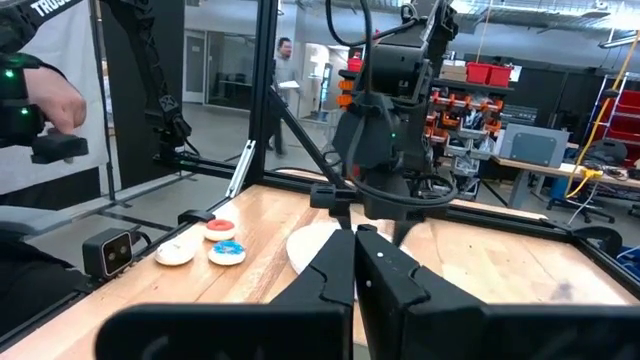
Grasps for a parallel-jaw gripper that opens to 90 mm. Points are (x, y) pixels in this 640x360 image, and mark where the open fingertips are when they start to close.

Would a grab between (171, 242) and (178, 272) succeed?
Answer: Yes

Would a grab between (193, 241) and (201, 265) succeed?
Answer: No

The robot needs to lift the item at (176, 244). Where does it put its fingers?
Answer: [[151, 259], [198, 254]]

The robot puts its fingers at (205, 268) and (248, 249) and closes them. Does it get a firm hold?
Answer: Yes

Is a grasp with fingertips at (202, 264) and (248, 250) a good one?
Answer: Yes

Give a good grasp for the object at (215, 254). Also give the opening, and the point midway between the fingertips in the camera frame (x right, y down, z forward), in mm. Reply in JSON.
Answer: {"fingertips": [[200, 257], [251, 256]], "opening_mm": 69, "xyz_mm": [-132, 106, 452]}

